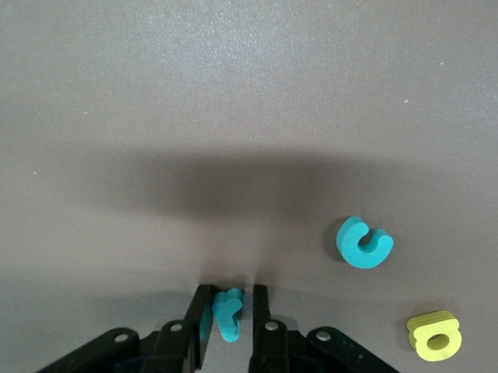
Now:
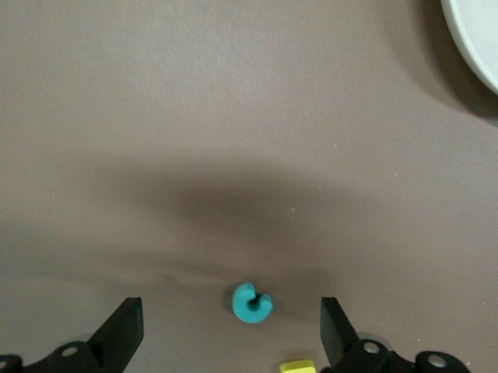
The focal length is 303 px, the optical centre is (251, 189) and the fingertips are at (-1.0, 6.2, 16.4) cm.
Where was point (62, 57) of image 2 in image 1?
out of view
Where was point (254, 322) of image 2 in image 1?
[371, 267]
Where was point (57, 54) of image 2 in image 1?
out of view
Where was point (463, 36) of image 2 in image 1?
out of view
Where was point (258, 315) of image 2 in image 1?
[376, 257]
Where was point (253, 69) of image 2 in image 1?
out of view
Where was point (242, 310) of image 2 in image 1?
[353, 253]
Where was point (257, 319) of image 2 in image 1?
[375, 262]
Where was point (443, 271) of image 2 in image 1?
out of view
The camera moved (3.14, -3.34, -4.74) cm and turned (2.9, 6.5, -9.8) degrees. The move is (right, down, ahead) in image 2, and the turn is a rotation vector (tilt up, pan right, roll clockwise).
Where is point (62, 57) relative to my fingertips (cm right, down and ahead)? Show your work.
In image 1: out of view, so can't triangulate
Depth ≈ 15.8 cm
Right of the camera ≈ -10.0 cm
Down from the camera ≈ -7.0 cm
Offset = (right, down, depth) − fingertips = (-10.0, -7.0, 15.8) − (-1.0, 6.2, 16.4) = (-9.0, -13.2, -0.6) cm
Is that point where the fingertips would close? no
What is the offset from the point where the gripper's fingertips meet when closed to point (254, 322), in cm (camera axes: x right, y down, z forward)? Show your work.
In image 1: (371, 267)
Lens distortion: small
With the camera's turn undone = (371, 267) rotated by (-2.9, -6.5, 9.8) degrees = (319, 297)
Shift in x = 319 − 254 = 65 px
Pixels from centre = 319 − 251 = 68 px
Depth = (focal length × move right − pixels from centre × move ahead) ÷ shift = (303 × 3.14 − 68 × (-4.74)) ÷ 65 = (951.42 − (-322.32)) ÷ 65 = 1273.74 ÷ 65 = 19.6 cm
Right of the camera = (x − centre x) × depth ÷ focal length = (254 − 251) × 19.6 ÷ 303 = 0.2 cm
Down from the camera = (y − centre y) × depth ÷ focal length = (322 − 189) × 19.6 ÷ 303 = 8.6 cm
Offset = (right, down, depth) − fingertips = (0.2, 8.6, 19.6) − (-1.0, 6.2, 16.4) = (1.2, 2.4, 3.2) cm
Is that point where the fingertips would close? no
